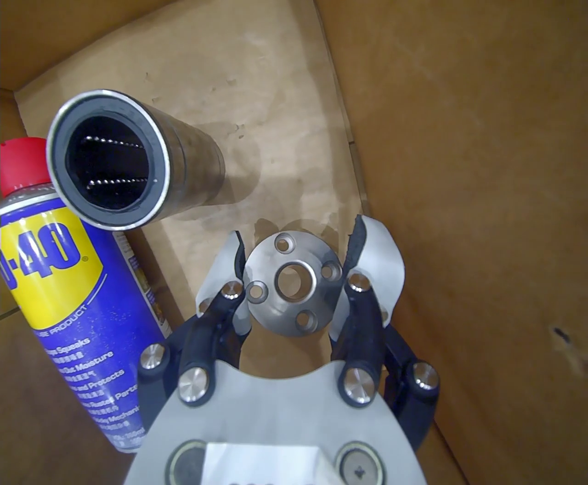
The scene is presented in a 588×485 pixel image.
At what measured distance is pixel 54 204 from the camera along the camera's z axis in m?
0.105

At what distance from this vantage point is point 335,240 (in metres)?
0.156

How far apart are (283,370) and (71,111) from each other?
0.210m

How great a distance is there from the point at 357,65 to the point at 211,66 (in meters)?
0.089

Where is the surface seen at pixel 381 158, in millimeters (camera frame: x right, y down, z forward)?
(50, -40, 109)

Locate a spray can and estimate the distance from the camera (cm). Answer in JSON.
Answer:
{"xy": [69, 294], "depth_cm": 10.7}

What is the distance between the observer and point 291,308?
4.67 inches

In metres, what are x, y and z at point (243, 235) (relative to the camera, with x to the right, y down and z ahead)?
(-0.029, 0.000, 0.158)

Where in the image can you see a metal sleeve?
[138,156]

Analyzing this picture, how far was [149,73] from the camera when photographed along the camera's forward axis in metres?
0.134

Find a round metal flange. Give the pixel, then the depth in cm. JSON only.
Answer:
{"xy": [291, 279], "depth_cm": 16.0}

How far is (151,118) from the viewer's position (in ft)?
0.247

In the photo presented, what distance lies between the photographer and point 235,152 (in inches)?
5.69

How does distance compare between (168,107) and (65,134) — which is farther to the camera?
(168,107)

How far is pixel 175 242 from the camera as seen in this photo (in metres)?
0.160

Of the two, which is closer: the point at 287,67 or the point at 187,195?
the point at 187,195

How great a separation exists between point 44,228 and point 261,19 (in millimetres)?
165

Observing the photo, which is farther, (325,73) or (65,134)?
(325,73)

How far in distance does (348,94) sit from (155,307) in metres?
0.180

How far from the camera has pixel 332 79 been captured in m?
0.130
